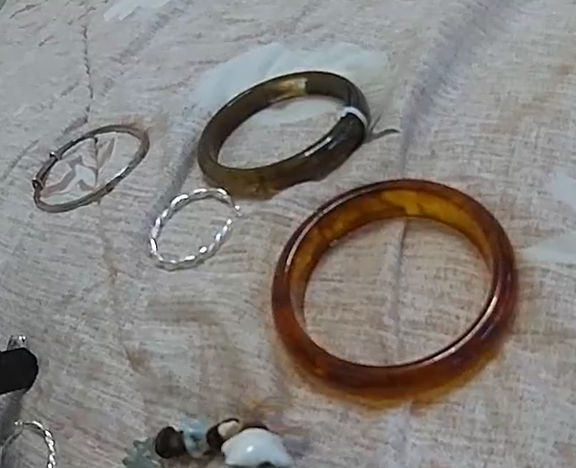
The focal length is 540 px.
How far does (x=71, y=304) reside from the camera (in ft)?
0.71

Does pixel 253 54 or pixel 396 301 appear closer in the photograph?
pixel 396 301

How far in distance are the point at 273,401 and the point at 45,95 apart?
0.33 m

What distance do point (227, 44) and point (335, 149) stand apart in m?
0.14

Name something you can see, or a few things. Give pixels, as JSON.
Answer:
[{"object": "beaded bracelet", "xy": [181, 442]}]

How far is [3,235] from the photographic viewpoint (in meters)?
0.27

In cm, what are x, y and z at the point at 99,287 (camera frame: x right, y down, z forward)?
(-7.8, 2.1, 21.4)

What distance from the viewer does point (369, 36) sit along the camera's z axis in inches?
10.29

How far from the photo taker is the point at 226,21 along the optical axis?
334 mm

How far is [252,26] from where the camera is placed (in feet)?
1.03

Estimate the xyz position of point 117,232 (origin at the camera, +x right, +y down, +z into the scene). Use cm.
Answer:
(-7.4, -0.2, 22.9)

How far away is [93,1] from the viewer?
1.744 ft

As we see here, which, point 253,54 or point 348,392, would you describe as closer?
point 348,392

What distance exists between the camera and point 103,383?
18.5 cm

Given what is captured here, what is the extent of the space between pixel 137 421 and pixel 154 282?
0.182 feet

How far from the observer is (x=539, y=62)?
0.687 feet

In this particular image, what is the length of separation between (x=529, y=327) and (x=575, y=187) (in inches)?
2.23

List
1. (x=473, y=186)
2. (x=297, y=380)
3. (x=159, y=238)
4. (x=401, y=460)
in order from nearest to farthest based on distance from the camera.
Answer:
(x=401, y=460) < (x=297, y=380) < (x=473, y=186) < (x=159, y=238)
